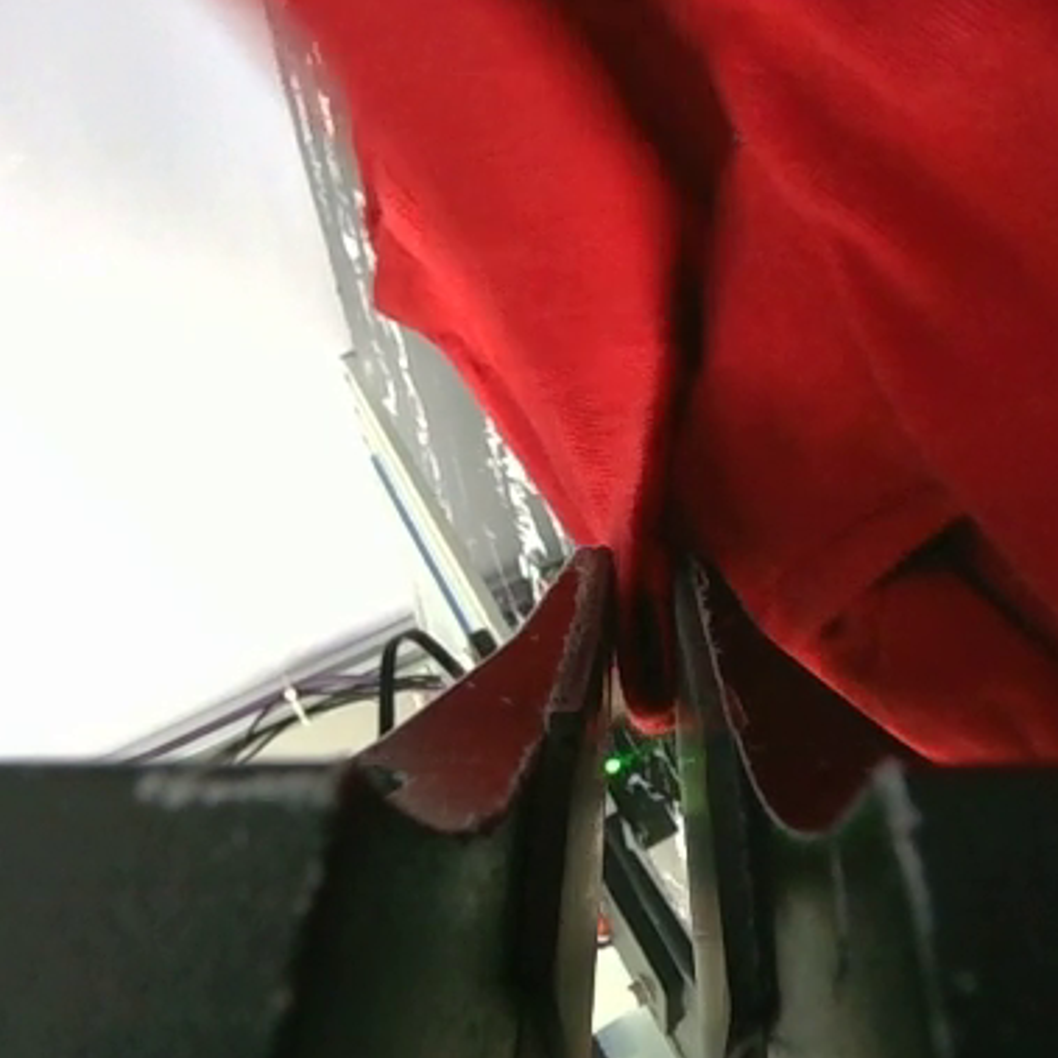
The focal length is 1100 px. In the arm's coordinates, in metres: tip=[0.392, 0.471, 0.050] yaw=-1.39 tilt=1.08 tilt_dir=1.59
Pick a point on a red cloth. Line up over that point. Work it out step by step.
Red cloth: pixel (894, 138)
Spot straight below the gripper: (646, 561)
Offset right in the image ≈ 0.011 m
Offset up in the image ≈ 0.062 m
Image right, in the arm's axes = (cos(yaw), sin(yaw)) = (cos(-1.39), sin(-1.39)) = (0.180, -0.984)
Image up, in the arm's axes = (-sin(yaw), cos(yaw)) = (0.984, 0.180)
Move = offset right × image right + offset up × image up = 0.011 × (0.180, -0.984) + 0.062 × (0.984, 0.180) = (0.063, 0.000) m
Target = tip + move = (0.392, 0.471) + (0.063, 0.000) = (0.455, 0.471) m
Distance to move = √(0.063² + 0.000²) = 0.063 m
Lined up already (within 0.02 m)? 0.063 ≥ 0.02, so no
